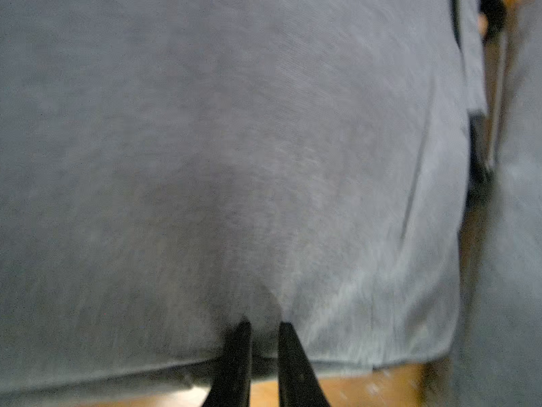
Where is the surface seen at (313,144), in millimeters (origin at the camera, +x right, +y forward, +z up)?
(18, 101, 24)

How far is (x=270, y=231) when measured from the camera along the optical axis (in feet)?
0.333

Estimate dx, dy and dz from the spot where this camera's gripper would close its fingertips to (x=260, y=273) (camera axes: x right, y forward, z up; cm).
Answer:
(0.2, 0.6, 2.0)

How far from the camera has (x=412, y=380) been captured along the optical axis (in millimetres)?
175

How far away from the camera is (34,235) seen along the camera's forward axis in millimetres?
63

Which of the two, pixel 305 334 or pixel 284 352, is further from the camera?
pixel 305 334

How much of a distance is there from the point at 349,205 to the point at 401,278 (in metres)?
0.058

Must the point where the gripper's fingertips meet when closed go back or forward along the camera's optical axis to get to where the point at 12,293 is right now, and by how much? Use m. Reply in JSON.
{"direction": "back", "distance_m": 0.033}

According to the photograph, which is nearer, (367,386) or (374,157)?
(374,157)

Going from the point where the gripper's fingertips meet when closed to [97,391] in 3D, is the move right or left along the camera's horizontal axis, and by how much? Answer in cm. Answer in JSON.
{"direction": "left", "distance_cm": 5.6}

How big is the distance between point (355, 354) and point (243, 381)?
3.36 inches

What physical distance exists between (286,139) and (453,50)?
6.13 inches

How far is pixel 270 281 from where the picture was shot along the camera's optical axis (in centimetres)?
10.4

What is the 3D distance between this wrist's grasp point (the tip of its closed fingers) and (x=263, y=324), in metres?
0.007

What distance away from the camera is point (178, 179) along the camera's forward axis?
0.267ft

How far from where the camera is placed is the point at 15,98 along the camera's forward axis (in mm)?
58

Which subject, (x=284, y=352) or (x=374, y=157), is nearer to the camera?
(x=284, y=352)

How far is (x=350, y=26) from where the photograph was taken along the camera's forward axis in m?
0.108

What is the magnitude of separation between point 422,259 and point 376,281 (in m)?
0.041

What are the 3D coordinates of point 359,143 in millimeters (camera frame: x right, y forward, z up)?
(43, 114, 27)

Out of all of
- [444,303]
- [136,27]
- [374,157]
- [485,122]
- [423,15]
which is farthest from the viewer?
[485,122]

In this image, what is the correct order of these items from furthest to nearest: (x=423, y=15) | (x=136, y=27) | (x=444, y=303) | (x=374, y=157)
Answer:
(x=444, y=303) → (x=423, y=15) → (x=374, y=157) → (x=136, y=27)

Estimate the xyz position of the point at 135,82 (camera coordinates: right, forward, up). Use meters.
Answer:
(-0.045, 0.071, 0.037)

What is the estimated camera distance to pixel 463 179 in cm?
17.4

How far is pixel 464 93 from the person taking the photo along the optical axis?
0.577 ft

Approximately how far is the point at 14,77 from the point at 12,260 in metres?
0.049

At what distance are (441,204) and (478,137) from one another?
8.2cm
